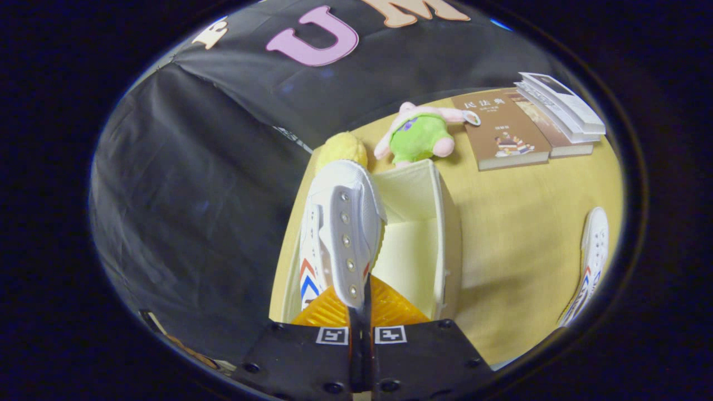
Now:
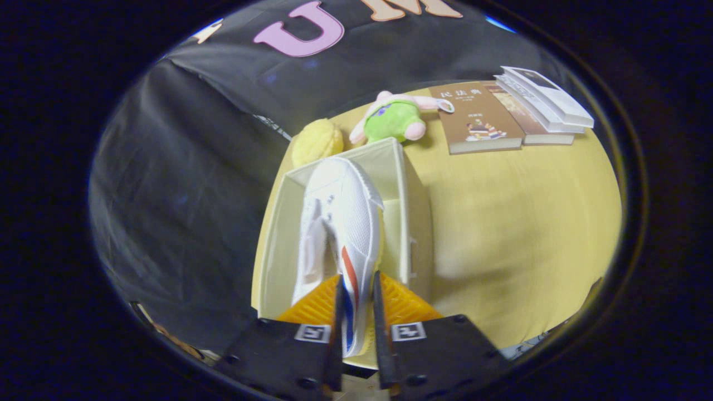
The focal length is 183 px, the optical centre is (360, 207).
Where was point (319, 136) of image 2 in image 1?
[343, 151]
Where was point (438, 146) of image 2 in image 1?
[466, 161]
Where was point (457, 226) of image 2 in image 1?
[487, 246]
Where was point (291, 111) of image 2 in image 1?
[309, 122]
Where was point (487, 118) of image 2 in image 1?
[514, 130]
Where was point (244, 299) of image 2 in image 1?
[262, 309]
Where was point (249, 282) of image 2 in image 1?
[268, 293]
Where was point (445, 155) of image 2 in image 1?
[474, 172]
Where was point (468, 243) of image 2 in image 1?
[496, 263]
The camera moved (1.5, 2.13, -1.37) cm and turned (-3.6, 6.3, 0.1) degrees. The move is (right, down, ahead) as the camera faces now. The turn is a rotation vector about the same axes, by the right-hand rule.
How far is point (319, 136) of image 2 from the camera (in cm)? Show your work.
Same point in image 1: (343, 151)
Lens distortion: too large to triangulate
Depth ≈ 44.5 cm
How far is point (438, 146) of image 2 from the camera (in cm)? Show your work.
Same point in image 1: (466, 161)
Lens distortion: too large to triangulate
Depth ≈ 35.5 cm
